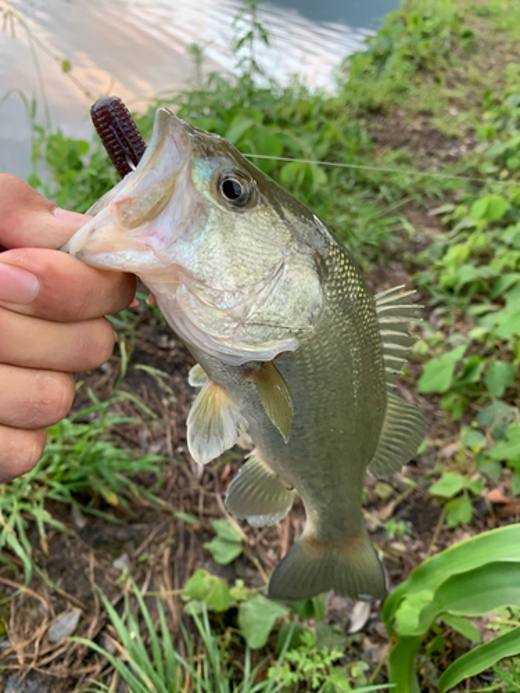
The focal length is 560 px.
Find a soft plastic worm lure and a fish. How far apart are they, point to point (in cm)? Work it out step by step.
Soft plastic worm lure: pixel (118, 133), depth ≈ 20.7 cm
Fish: pixel (268, 345), depth ≈ 23.2 cm
Offset in the image plane ≈ 9.6 cm
Depth offset = 23.2 - 20.7 = 2.5 cm
Total distance = √(offset in the image plane² + depth offset²) = √(9.6² + 2.5²) = 9.9 cm
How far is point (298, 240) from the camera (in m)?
0.237
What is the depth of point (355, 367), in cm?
26.9
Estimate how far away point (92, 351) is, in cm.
22.7
